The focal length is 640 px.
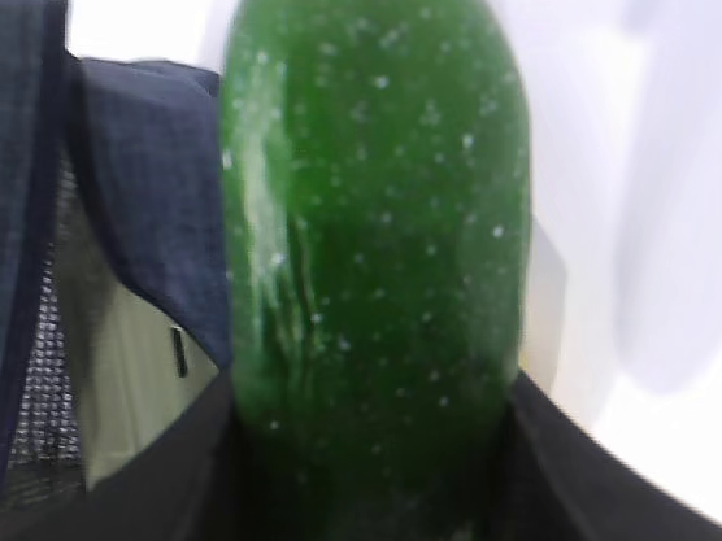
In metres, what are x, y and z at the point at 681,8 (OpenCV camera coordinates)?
(0.092, -0.076, 0.182)

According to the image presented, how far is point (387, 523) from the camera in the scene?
0.089 meters

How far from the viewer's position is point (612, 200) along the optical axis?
19.9 centimetres

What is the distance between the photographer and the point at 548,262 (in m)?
0.215

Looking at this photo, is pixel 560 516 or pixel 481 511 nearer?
pixel 560 516

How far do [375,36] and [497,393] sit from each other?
5.4 cm

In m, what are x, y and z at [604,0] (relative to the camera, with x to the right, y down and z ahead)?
(0.075, -0.084, 0.196)

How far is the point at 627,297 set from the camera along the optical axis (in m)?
0.198

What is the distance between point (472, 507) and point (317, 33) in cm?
7.0

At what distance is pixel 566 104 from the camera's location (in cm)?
20.7

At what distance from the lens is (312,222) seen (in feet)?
0.238

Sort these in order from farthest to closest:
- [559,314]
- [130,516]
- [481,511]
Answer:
[559,314]
[481,511]
[130,516]

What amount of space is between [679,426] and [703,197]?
0.222 feet

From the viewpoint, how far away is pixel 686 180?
185mm

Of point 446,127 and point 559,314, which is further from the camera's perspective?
point 559,314

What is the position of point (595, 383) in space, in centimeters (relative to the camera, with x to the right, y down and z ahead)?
(7.6, 3.7, 20.7)

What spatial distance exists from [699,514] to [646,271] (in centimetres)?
13.6

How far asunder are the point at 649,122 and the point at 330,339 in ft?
0.505

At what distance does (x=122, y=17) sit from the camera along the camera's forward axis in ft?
1.229

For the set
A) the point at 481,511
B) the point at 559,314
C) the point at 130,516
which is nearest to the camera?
the point at 130,516

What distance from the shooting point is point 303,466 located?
84mm

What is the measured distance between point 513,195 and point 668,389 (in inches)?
5.50
